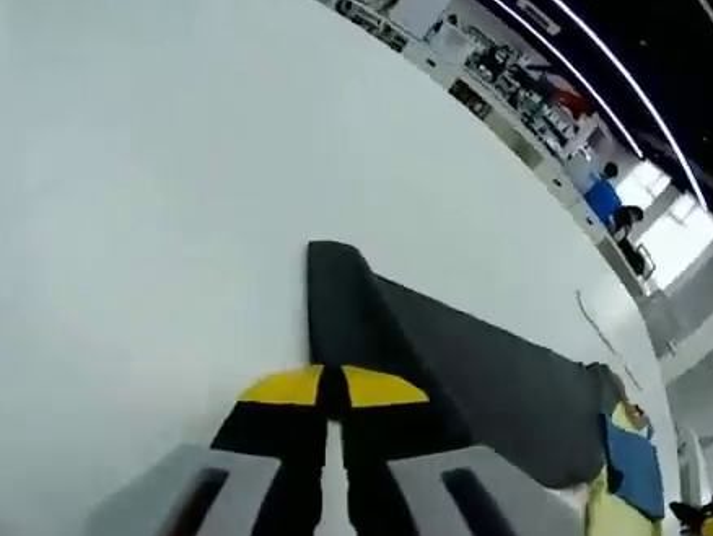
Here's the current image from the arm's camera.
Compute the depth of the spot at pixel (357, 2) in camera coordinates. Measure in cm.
165.9

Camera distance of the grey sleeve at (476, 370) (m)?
0.197

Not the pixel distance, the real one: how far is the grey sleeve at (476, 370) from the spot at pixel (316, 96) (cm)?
28.2

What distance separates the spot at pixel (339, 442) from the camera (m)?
0.123

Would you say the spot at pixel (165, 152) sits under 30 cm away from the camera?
yes

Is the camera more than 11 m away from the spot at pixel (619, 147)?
no

